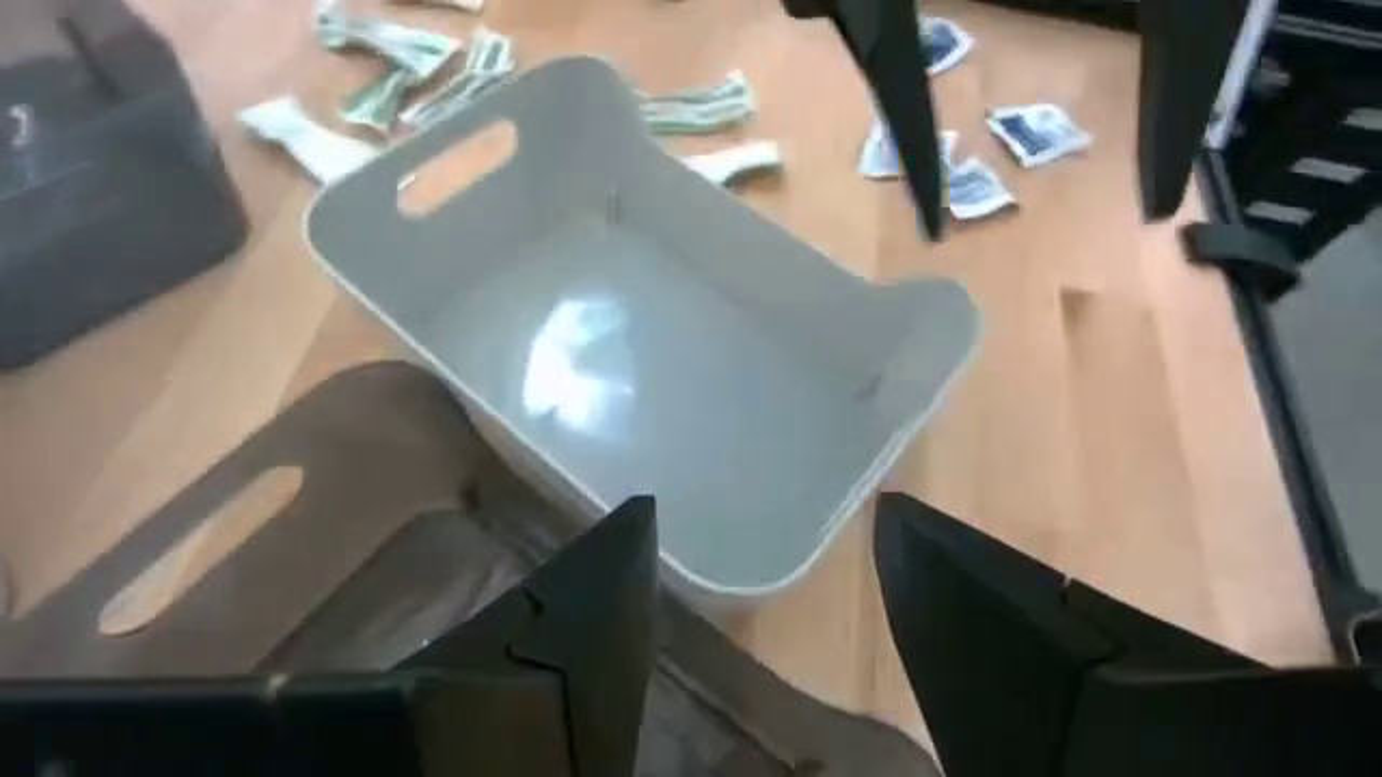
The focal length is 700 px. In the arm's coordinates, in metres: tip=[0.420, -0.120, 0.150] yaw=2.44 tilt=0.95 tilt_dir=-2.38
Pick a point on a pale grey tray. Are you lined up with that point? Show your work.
Pale grey tray: pixel (735, 421)
Going straight down, the gripper lands at: (664, 697)
Gap right in the picture ≈ 0.024 m
Gap up in the picture ≈ 0.106 m
Picture right, in the arm's axes = (cos(yaw), sin(yaw)) = (cos(2.44), sin(2.44)) = (-0.764, 0.645)
Picture up, in the arm's axes = (-sin(yaw), cos(yaw)) = (-0.645, -0.764)
Move = gap right · picture right + gap up · picture up = 0.024 · (-0.764, 0.645) + 0.106 · (-0.645, -0.764) = (-0.087, -0.066) m
Goal = tip + move = (0.420, -0.120) + (-0.087, -0.066) = (0.333, -0.186) m
Distance to move = √((-0.087)² + (-0.066)²) = 0.109 m
Lined up (within 0.02 m)? 0.109 ≥ 0.02, so no
